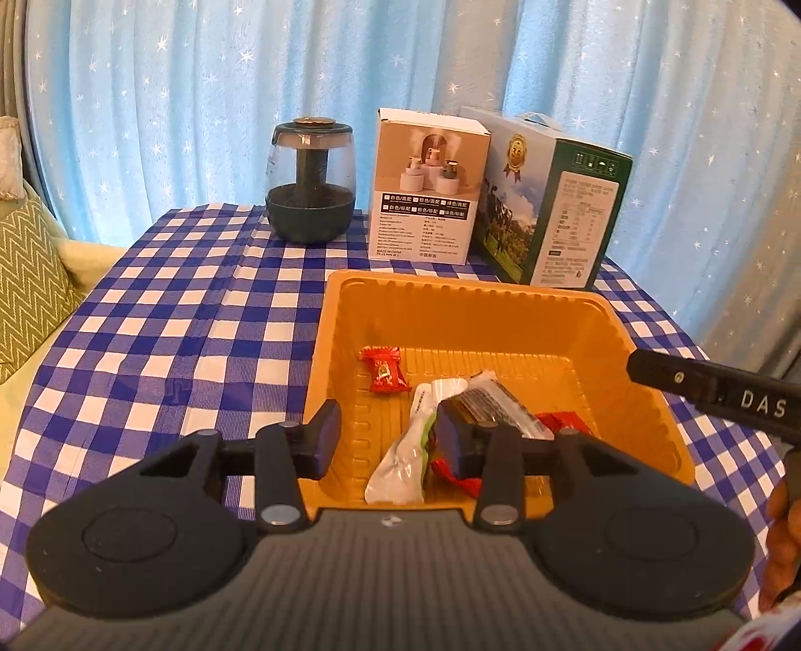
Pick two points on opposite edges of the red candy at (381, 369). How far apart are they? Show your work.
Physical size ≈ 2.6 cm
Edge pixels: (370, 373), (400, 365)
Size in the image = √((400 - 370)² + (373 - 365)²) = 31 px
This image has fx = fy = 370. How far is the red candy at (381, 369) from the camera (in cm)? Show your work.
Depth = focal length × physical size / size in the image = 370 × 2.6 / 31 = 31.0 cm
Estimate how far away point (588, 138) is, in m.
0.585
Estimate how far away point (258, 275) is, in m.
0.424
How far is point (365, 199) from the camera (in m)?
0.623
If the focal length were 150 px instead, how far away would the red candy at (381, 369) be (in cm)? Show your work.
Depth = focal length × physical size / size in the image = 150 × 2.6 / 31 = 12.6 cm
